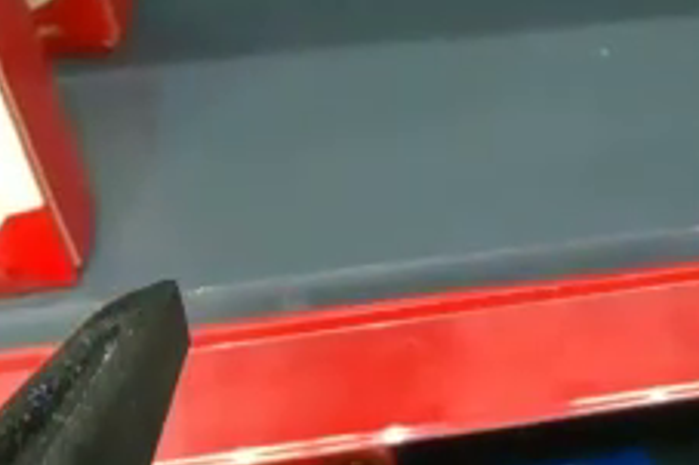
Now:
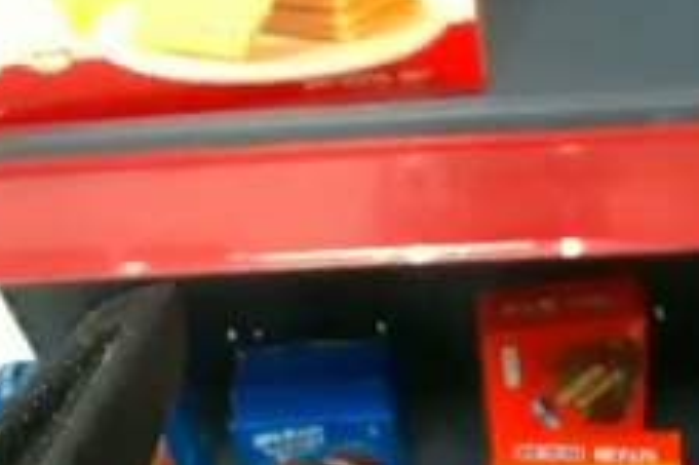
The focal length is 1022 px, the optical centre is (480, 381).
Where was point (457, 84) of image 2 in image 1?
[41, 280]
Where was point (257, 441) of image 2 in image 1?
out of view
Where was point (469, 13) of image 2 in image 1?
[36, 201]
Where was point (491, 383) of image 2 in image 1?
out of view
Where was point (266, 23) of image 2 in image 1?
out of view
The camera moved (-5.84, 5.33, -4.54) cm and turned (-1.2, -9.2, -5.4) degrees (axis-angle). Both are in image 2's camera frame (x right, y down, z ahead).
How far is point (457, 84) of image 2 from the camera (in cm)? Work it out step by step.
Same point in image 1: (41, 280)
Lens distortion: small
Corrected for the turn = (41, 280) rotated by (1.2, 9.2, 5.4) degrees = (235, 233)
Shift in x = 235 - 457 = -222 px
Pixels from centre = 235 - 480 = -245 px
Depth = (focal length * move right - pixels from centre * move ahead) / shift = (1022 * (-5.84) - (-245) * (-4.54)) / (-222) = (-5968.48 - 1112.3) / (-222) = -7080.78 / (-222) = 31.9 cm
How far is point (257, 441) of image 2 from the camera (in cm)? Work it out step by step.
Same point in image 1: out of view, so can't triangulate
Depth by eye ≈ 66.4 cm
